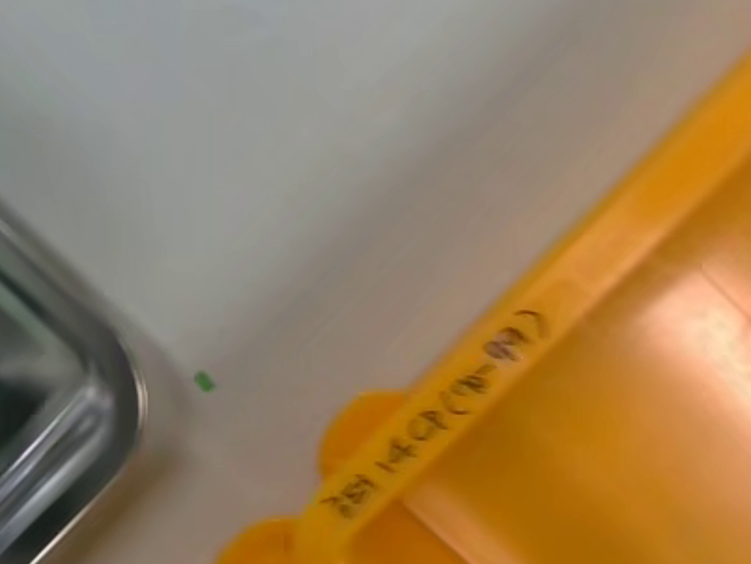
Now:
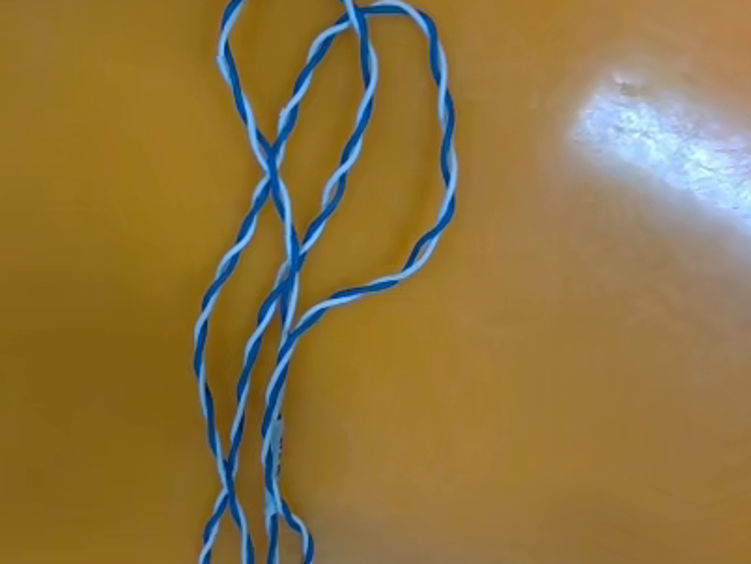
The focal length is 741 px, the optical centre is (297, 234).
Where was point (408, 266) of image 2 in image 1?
out of view
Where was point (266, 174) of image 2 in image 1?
out of view
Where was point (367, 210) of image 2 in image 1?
out of view
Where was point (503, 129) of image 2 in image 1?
out of view
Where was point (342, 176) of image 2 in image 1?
out of view
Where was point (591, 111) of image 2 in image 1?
out of view
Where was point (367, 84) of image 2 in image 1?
out of view
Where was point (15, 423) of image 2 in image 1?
out of view
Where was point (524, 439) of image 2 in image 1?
out of view
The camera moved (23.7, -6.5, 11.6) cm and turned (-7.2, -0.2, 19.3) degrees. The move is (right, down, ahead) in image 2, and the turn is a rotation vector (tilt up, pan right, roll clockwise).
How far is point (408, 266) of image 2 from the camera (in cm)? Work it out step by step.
Same point in image 1: out of view, so can't triangulate
Depth ≈ 13.5 cm
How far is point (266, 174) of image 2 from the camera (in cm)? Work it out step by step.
Same point in image 1: out of view, so can't triangulate
Depth ≈ 13.0 cm
